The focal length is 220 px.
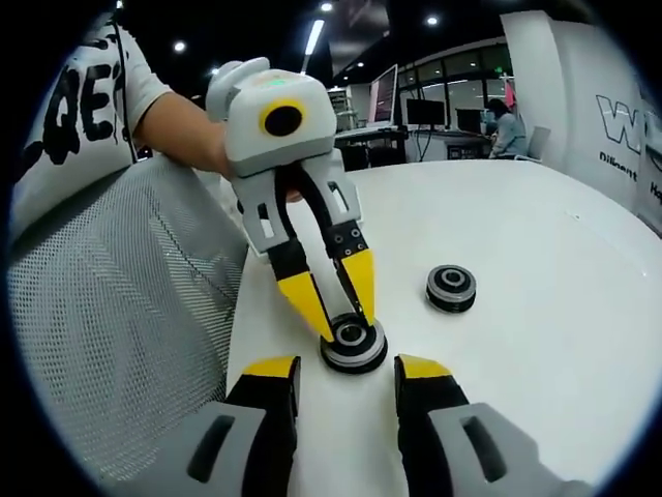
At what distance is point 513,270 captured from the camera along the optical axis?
175 mm

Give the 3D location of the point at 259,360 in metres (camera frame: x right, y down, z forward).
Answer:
(-0.062, 0.080, 0.142)

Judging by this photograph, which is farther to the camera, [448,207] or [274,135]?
[448,207]

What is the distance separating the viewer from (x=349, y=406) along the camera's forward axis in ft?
0.353

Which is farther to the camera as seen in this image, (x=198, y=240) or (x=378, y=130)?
(x=378, y=130)

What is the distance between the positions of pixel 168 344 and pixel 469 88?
415.2 centimetres

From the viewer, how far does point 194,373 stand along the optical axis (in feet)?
0.431

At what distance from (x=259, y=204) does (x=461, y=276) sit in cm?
16.2

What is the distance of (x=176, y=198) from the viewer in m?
0.202

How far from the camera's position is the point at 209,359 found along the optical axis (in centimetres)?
15.2

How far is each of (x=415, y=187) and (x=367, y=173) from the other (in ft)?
0.603

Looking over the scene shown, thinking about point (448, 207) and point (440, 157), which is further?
point (440, 157)

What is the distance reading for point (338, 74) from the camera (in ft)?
2.464

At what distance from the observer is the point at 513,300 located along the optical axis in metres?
0.145

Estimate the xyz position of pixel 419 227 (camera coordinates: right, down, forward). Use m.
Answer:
(0.102, -0.036, 0.274)

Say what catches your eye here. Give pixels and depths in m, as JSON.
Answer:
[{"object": "metal wheel", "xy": [354, 339], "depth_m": 0.130}]

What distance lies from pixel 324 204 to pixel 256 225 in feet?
0.155

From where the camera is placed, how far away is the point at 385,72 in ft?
1.964
